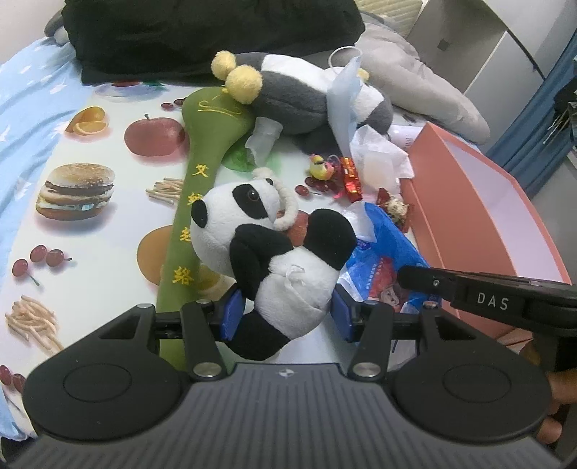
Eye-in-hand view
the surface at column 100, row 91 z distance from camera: 328 mm
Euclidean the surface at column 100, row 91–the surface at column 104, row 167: 206 mm
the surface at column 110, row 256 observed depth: 201 mm
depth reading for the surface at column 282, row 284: 137 mm
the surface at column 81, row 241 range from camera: 196 mm
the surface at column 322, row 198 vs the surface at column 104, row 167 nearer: the surface at column 104, row 167
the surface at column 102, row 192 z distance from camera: 234 mm
